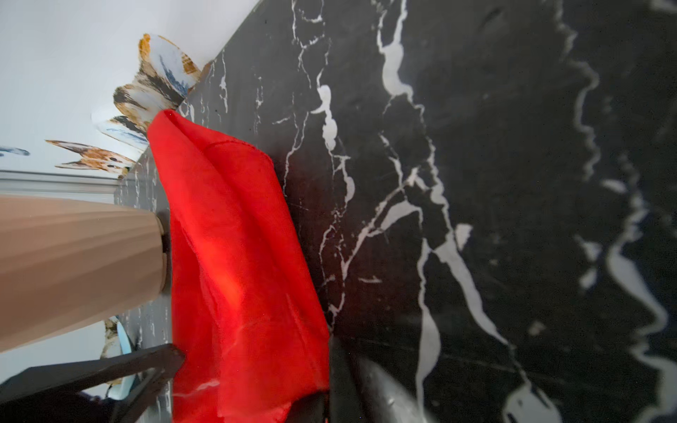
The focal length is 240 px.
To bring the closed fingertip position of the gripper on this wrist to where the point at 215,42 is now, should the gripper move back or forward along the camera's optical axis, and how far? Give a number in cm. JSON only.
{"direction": "forward", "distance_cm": 12.2}

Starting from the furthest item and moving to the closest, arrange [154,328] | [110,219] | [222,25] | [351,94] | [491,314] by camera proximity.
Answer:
[154,328] > [110,219] > [222,25] > [351,94] > [491,314]

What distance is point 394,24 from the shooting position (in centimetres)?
8.5

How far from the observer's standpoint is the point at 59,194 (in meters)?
0.519

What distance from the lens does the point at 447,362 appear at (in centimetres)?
7.5

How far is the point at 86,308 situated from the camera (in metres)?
0.227

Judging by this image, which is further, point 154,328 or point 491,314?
point 154,328

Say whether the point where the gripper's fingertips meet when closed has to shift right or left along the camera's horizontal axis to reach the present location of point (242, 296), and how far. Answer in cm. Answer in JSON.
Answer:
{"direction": "left", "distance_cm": 3.2}

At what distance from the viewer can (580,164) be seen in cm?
5.5

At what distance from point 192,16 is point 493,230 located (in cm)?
26.0

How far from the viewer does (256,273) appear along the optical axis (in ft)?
0.301

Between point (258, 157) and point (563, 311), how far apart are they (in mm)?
119

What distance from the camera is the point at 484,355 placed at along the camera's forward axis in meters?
0.068

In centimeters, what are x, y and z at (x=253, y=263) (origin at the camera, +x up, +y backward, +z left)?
(-1.8, -9.3, 2.9)

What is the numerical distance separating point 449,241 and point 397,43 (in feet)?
0.221

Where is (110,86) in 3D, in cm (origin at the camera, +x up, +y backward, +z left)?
(14.3, -28.1, 25.8)

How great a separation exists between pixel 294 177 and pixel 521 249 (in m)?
0.095

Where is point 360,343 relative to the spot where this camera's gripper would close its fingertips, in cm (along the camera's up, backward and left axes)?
(0.2, -0.2, -1.3)

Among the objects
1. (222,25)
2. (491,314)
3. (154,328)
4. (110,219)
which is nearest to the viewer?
(491,314)

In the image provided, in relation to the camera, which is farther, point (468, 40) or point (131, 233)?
point (131, 233)

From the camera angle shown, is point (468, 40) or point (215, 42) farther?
point (215, 42)

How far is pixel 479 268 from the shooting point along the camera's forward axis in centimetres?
6.9

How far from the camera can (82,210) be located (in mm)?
235

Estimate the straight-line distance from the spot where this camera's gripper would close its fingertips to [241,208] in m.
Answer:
0.066

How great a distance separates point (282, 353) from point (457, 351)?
5.7 centimetres

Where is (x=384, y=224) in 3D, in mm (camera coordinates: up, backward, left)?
(-3, -89, -21)
